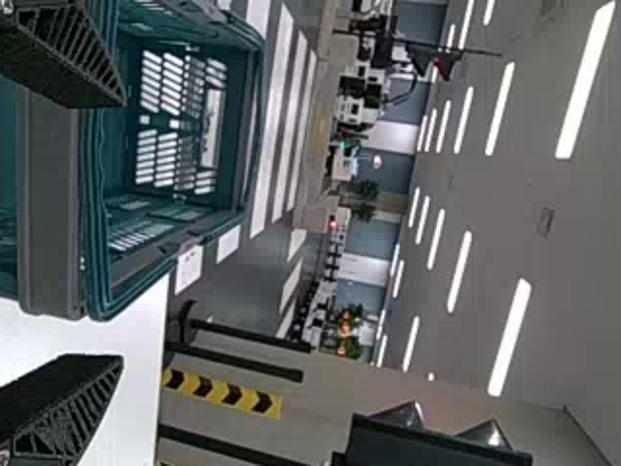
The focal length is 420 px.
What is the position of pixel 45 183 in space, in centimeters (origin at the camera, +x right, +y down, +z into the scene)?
(-13.1, -2.5, 19.9)

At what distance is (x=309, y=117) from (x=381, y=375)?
439.6cm

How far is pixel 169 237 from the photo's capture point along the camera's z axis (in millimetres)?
351

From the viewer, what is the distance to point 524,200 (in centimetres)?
454.9

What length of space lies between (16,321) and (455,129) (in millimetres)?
9497

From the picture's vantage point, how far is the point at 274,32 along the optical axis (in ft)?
12.090

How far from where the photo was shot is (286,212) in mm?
6039

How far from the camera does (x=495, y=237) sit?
5220 millimetres

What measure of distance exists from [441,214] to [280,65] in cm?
552.4

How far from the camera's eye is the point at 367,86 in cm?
937.5

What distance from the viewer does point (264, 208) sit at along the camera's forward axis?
4.673 metres

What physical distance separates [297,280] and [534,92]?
18.397 feet

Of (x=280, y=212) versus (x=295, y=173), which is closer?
(x=280, y=212)

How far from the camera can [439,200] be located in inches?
363.36

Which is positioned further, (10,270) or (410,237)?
(410,237)

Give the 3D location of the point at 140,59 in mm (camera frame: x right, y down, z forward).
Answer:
(-197, -201, 472)

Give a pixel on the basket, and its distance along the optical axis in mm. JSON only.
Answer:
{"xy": [51, 214], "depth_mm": 203}

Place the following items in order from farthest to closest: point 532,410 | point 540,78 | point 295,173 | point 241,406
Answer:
point 295,173, point 540,78, point 532,410, point 241,406
